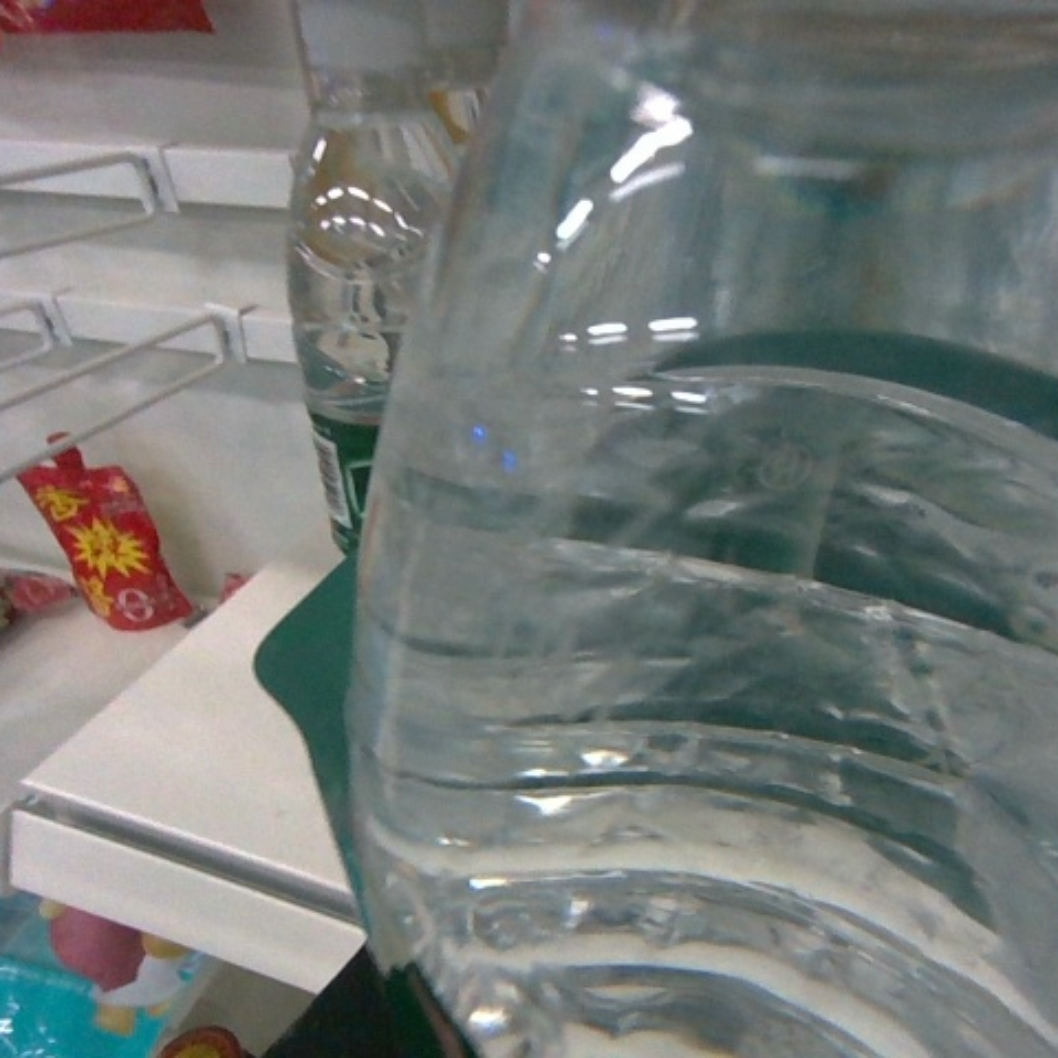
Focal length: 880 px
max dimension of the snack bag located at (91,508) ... 16.1 cm
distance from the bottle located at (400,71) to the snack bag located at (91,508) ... 58.4 cm
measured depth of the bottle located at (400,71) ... 23.0 cm
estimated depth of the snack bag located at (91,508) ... 67.7 cm
